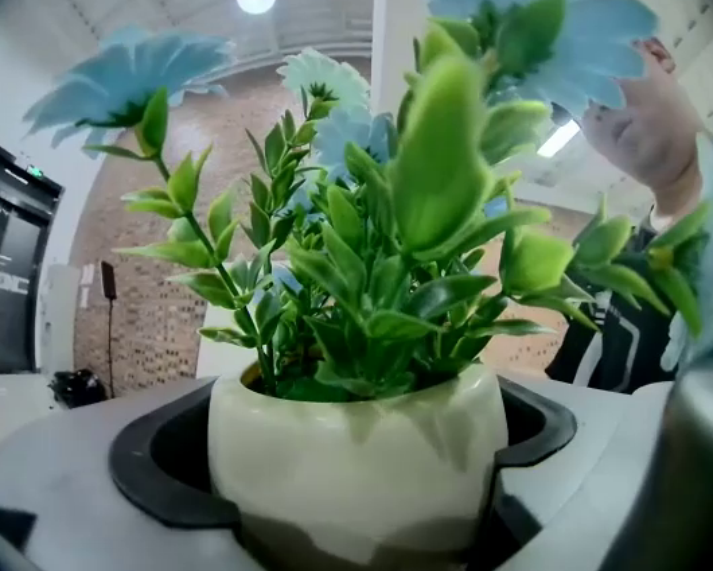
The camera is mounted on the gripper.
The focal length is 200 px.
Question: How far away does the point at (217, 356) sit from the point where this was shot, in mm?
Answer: ~1375 millimetres

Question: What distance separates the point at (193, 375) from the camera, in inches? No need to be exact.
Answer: ~58 inches

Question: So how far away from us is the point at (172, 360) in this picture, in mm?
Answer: ~1504 millimetres

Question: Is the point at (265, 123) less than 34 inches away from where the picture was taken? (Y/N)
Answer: N

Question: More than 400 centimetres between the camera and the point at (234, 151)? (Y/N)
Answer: N

